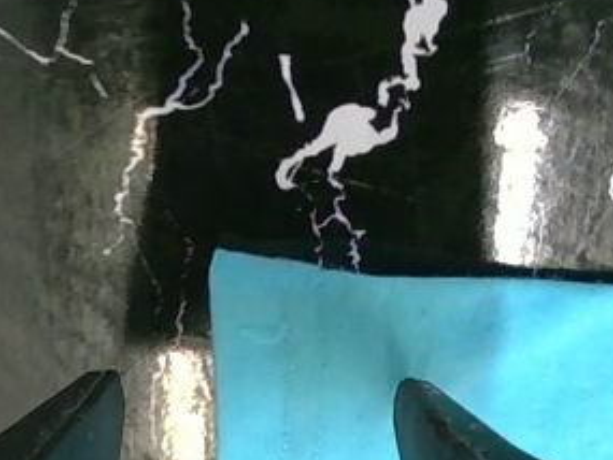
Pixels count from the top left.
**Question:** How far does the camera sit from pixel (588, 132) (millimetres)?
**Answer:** 143 millimetres or so.

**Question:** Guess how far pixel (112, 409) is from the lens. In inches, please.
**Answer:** Its depth is about 5 inches.

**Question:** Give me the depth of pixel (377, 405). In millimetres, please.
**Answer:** Around 161 millimetres.

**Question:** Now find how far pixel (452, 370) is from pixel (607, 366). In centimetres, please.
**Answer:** Somewhere around 3 centimetres.

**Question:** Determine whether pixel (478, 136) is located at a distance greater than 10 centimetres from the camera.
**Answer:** yes

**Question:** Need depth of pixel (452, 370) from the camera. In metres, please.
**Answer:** The depth is 0.16 metres.

